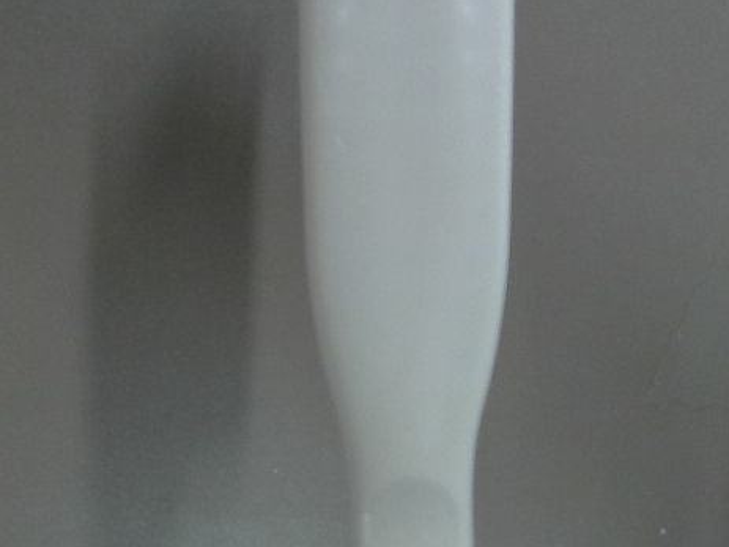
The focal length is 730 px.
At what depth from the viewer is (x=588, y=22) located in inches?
11.95

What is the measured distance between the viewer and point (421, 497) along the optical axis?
10.3 centimetres

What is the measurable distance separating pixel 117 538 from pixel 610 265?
238 mm

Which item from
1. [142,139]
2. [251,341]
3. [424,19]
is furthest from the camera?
[251,341]

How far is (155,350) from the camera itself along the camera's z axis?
0.904ft

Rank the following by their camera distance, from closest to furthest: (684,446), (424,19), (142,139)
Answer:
1. (424,19)
2. (142,139)
3. (684,446)

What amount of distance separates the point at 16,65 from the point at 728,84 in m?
0.293

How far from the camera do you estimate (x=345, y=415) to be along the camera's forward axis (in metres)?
0.106

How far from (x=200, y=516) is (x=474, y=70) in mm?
243

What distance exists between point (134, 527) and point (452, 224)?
0.779ft

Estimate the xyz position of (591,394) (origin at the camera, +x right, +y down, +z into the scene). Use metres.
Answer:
(0.104, 0.056, 0.339)

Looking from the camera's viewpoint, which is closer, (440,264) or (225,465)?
(440,264)

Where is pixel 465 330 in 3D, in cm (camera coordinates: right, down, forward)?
(1.4, 0.8, 10.3)

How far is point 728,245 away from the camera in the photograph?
1.134ft

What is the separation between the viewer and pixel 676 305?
13.53 inches

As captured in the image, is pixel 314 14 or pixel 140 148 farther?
pixel 140 148

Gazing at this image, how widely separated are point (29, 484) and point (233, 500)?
0.078 meters

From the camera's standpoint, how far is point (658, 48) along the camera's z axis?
0.315 m

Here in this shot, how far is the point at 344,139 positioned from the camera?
3.97 inches

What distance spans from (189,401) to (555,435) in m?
0.166

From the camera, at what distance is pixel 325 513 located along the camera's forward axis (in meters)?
0.309

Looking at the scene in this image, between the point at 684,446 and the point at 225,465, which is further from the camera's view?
the point at 684,446

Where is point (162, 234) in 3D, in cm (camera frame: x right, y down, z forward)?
(-7.5, -1.5, 26.8)
